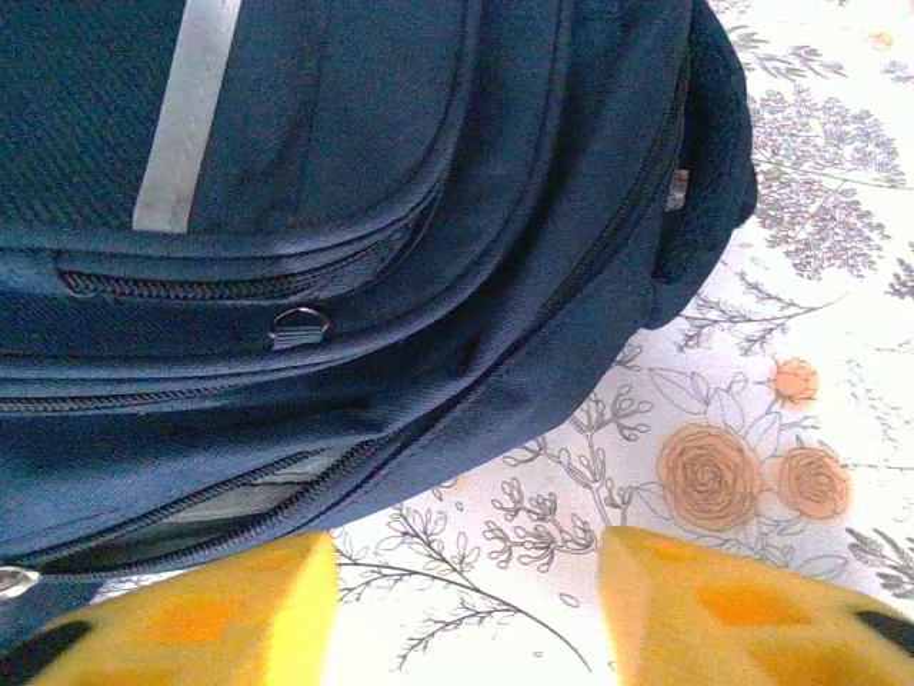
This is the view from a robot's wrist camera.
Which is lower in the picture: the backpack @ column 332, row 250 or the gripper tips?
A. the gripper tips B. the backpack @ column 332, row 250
A
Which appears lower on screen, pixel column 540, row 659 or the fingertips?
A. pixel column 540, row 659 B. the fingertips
A
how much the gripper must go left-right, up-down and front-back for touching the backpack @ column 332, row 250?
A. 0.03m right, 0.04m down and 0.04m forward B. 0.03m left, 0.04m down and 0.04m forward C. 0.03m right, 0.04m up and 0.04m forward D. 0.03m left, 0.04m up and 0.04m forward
D
